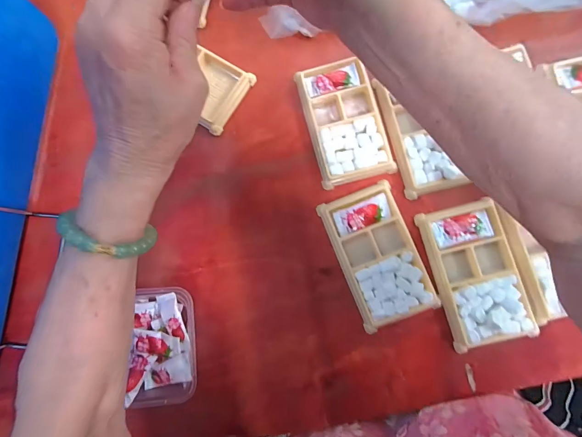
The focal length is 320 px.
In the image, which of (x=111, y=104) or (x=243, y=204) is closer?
(x=111, y=104)

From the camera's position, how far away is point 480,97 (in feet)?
0.58

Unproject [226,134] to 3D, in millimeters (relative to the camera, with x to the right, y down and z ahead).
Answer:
(-74, -96, 366)

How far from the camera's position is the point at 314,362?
12.71 inches

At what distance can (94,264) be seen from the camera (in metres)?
0.20

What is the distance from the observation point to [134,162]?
0.609 feet

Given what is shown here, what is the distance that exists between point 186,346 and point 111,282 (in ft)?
0.45

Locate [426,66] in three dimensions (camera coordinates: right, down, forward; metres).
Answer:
(0.077, -0.087, 0.182)

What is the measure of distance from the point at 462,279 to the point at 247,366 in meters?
0.24

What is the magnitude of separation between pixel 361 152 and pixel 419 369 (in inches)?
8.97

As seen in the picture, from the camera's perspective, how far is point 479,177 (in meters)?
0.22

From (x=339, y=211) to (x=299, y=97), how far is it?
0.455ft

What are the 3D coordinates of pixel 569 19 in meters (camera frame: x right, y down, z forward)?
(0.305, -0.218, 0.349)

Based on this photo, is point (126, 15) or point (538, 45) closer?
point (126, 15)

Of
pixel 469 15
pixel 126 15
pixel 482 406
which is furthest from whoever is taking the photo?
pixel 469 15

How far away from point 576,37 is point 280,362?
47.0 centimetres

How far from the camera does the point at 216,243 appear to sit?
35.0 centimetres

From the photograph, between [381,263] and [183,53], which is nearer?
[183,53]

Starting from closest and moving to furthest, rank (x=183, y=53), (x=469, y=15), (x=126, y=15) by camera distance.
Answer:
1. (x=126, y=15)
2. (x=183, y=53)
3. (x=469, y=15)

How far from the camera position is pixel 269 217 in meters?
0.35

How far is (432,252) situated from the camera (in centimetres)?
32.3

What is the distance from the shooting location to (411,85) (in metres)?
0.20

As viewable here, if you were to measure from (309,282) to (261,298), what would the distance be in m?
0.05
